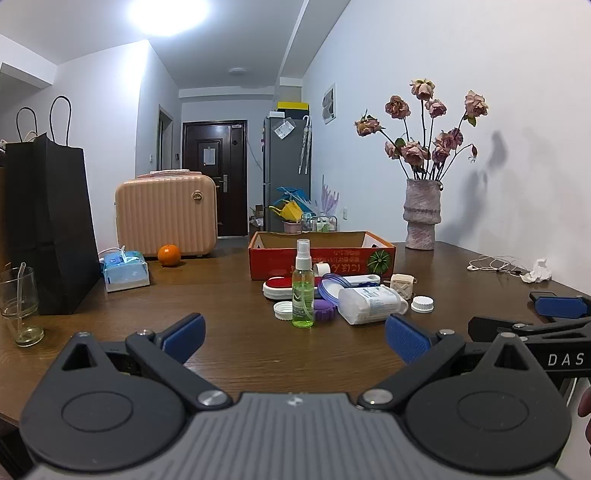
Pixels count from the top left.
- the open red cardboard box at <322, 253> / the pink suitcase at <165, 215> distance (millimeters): 455
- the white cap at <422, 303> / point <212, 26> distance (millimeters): 3275
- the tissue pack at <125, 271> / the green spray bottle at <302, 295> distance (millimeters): 389
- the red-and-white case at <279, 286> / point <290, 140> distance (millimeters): 3070
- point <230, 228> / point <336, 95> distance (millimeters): 3355
